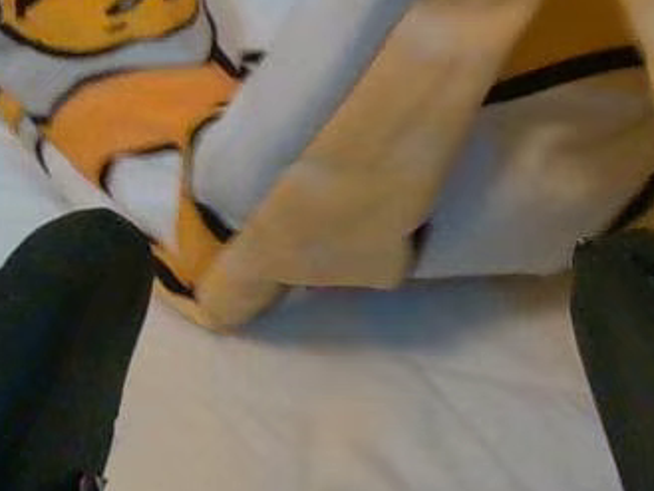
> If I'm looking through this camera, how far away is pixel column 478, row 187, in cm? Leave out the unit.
21.4
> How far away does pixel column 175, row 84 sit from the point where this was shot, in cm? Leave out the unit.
34.6
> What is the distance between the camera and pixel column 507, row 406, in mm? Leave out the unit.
264
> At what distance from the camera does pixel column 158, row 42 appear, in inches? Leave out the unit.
14.7
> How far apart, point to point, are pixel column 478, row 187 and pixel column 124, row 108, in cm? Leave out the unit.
18.8
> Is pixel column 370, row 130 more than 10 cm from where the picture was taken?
yes
